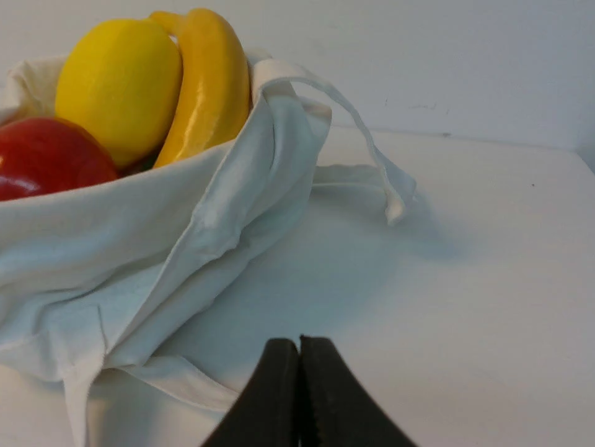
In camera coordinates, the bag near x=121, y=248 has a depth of 9.8 in.
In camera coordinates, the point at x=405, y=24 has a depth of 22.3 in.
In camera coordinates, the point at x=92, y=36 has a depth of 12.6 in.
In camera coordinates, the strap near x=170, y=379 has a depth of 11.3 in.
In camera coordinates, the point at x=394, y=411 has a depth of 11.7 in.
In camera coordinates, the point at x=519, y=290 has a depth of 16.0 in.
